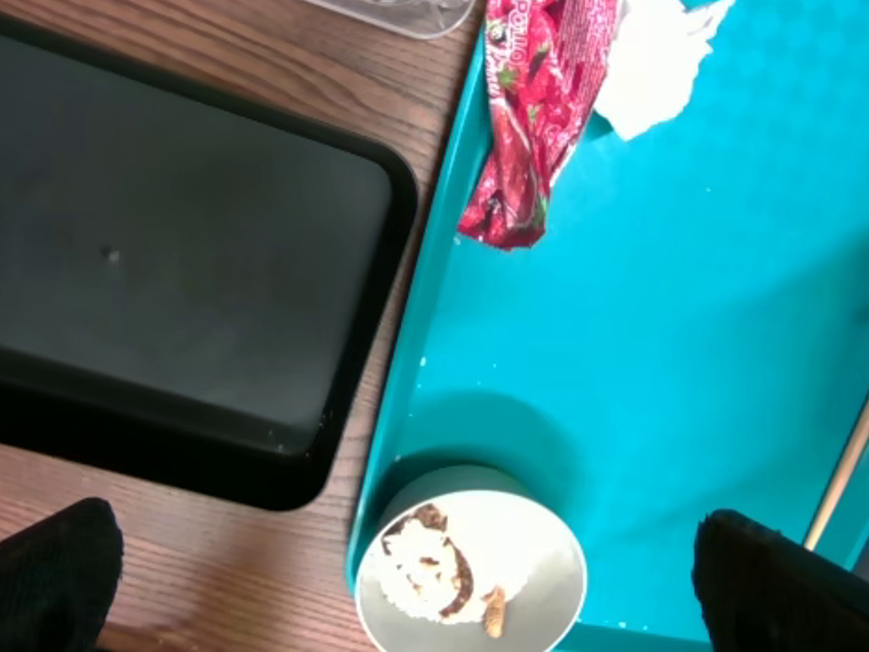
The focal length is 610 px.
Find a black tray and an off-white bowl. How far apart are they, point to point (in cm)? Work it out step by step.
Black tray: at (114, 240), depth ≈ 29.5 cm
Off-white bowl: at (468, 491), depth ≈ 30.8 cm
Difference across the image ≈ 21.6 cm
Depth difference = 30.8 - 29.5 = 1.3 cm
Straight-line distance = √(difference across the image² + depth difference²) = √(21.6² + 1.3²) = 21.6 cm
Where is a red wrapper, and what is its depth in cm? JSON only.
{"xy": [550, 19], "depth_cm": 25.3}
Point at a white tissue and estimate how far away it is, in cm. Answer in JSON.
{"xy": [665, 32], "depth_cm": 25.1}
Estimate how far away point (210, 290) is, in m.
0.306
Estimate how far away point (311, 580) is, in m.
0.365
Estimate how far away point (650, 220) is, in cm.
30.9
